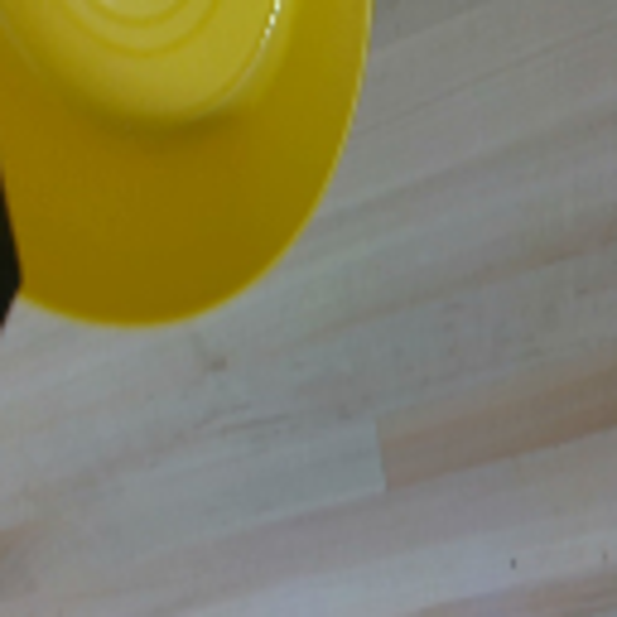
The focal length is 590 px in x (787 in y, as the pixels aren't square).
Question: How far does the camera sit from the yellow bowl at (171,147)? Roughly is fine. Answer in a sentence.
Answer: Its depth is about 18 cm.

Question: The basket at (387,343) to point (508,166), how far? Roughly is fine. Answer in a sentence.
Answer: I can't find the basket in this picture.

